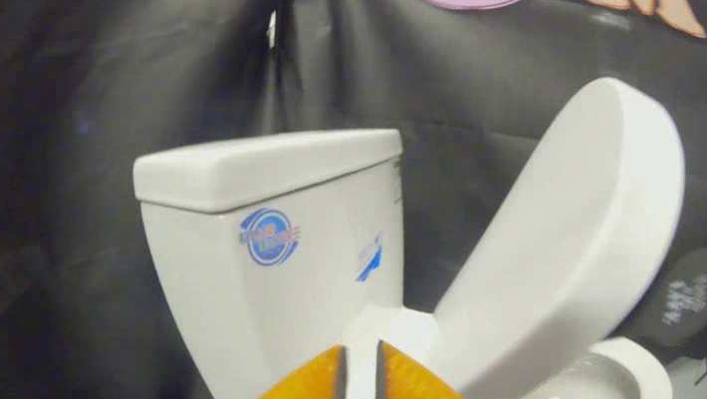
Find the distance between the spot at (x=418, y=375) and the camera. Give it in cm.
approx. 10.5 cm
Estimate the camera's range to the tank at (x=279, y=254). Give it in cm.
approx. 22.4 cm
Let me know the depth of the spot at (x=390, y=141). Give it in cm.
approx. 39.9 cm
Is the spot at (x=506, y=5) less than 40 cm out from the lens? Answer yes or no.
no
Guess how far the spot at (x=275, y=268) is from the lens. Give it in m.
approx. 0.222 m
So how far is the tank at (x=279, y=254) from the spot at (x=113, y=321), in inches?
approx. 16.9 in
